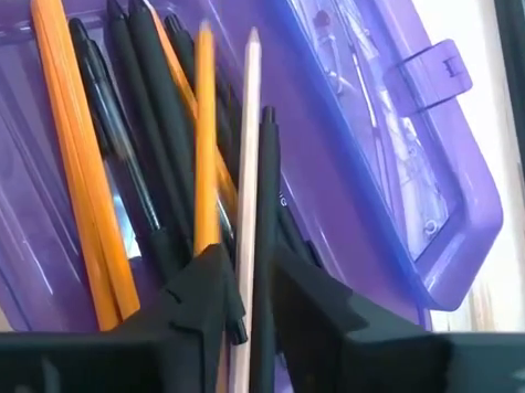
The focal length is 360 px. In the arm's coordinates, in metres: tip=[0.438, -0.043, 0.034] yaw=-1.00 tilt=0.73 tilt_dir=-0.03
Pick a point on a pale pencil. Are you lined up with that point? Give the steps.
Pale pencil: pixel (247, 161)
Going straight down, the gripper lands at: (185, 262)
Offset right in the image ≈ 0.019 m
Offset up in the image ≈ 0.041 m
Image right, in the arm's axes = (cos(yaw), sin(yaw)) = (cos(-1.00), sin(-1.00)) = (0.540, -0.841)
Image up, in the arm's axes = (-sin(yaw), cos(yaw)) = (0.841, 0.540)
Move = offset right · image right + offset up · image up = 0.019 · (0.540, -0.841) + 0.041 · (0.841, 0.540) = (0.045, 0.006) m
Goal = tip + move = (0.438, -0.043) + (0.045, 0.006) = (0.483, -0.037) m
Distance to move = √(0.045² + 0.006²) = 0.045 m
Lined up (within 0.02 m)? 0.045 ≥ 0.02, so no
